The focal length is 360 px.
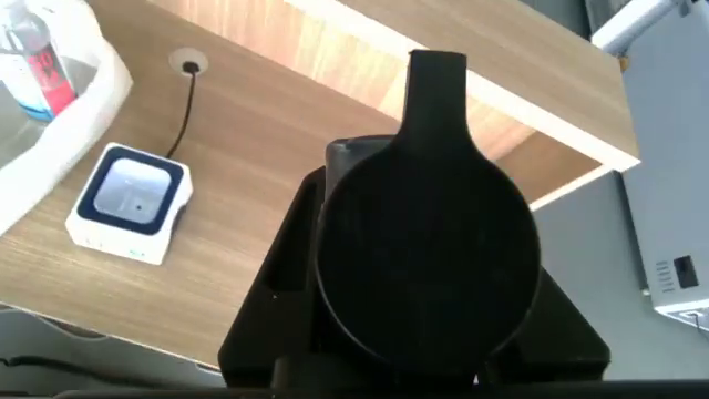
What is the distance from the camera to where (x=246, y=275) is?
45.2 cm

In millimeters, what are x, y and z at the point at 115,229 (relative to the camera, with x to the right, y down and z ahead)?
(-256, 36, 383)

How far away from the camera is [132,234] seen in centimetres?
39.0

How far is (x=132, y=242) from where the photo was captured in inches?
15.58

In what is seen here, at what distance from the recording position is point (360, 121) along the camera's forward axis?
1.997ft

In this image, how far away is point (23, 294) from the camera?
14.27 inches

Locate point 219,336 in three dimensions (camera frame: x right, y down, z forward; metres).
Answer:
(-0.155, 0.162, 0.414)

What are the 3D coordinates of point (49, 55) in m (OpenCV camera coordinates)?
(-0.328, -0.150, 0.384)

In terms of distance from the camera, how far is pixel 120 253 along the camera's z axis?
0.406 m

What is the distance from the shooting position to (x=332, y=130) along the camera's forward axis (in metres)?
0.584

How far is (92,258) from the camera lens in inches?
15.67

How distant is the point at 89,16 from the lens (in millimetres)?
456
